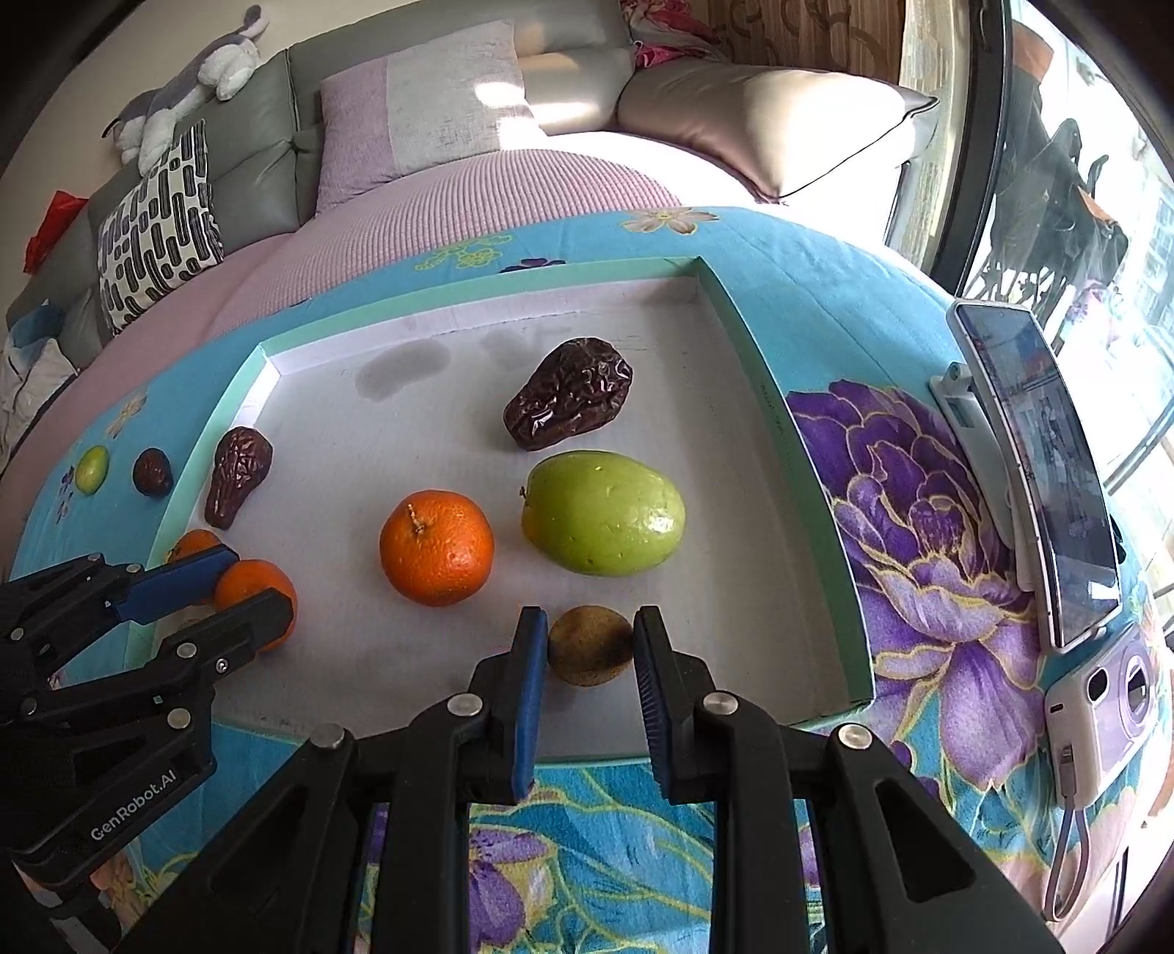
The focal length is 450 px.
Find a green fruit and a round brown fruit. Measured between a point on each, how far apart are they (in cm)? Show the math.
Green fruit: at (596, 511), depth: about 12.6 cm
Round brown fruit: at (588, 643), depth: about 12.1 cm
Gap in the image plane: about 3.7 cm
Depth gap = 12.6 - 12.1 = 0.5 cm
Straight-line distance = sqrt(gap in the image plane^2 + depth gap^2) = sqrt(3.7^2 + 0.5^2) = 3.7 cm
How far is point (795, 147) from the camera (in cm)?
34.0
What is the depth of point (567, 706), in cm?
13.0
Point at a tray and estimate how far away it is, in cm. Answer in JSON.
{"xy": [381, 402], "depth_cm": 21.9}
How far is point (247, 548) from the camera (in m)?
0.176
